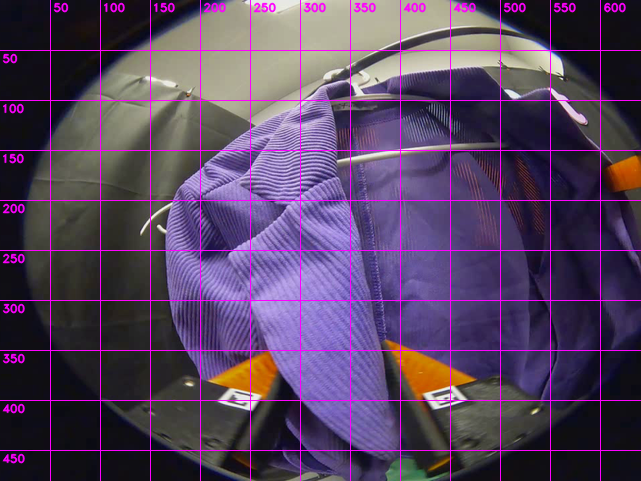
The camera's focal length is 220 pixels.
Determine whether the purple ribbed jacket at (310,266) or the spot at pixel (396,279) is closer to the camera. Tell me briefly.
the purple ribbed jacket at (310,266)
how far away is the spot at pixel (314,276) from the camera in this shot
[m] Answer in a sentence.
The depth is 0.101m.
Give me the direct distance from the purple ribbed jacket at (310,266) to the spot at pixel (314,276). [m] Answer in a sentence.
They're about 0.007m apart.
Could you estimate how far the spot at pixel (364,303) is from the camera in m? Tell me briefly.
0.098m.
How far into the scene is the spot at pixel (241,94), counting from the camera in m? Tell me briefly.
1.744m, roughly.
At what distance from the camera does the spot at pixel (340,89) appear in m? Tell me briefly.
About 0.172m.
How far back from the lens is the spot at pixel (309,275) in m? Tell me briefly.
Around 0.101m.
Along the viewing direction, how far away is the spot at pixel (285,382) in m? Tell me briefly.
Maybe 0.080m.
